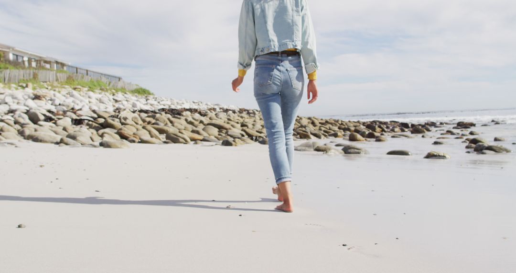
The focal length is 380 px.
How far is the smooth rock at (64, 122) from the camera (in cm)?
879.7
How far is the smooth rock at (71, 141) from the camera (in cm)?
627.0
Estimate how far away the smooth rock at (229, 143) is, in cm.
752.3
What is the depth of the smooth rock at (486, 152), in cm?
615.6
